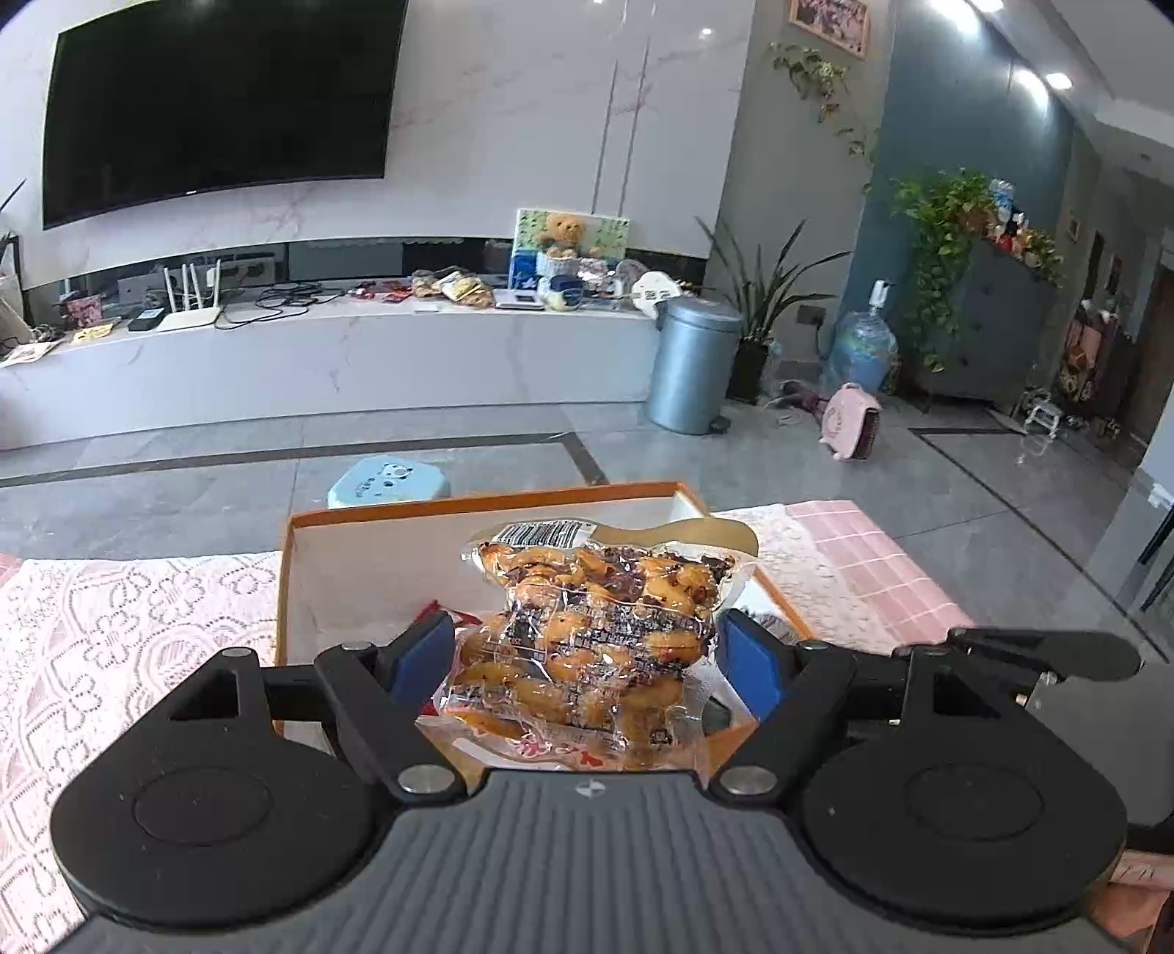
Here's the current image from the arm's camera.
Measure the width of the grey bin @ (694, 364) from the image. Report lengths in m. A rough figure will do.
0.24 meters
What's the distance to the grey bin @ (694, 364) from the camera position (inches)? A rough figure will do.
61 inches
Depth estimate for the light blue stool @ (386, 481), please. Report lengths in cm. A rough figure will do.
99 centimeters
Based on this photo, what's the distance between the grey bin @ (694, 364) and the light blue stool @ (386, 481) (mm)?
964 millimeters
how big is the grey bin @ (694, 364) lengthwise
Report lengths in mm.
427 millimeters
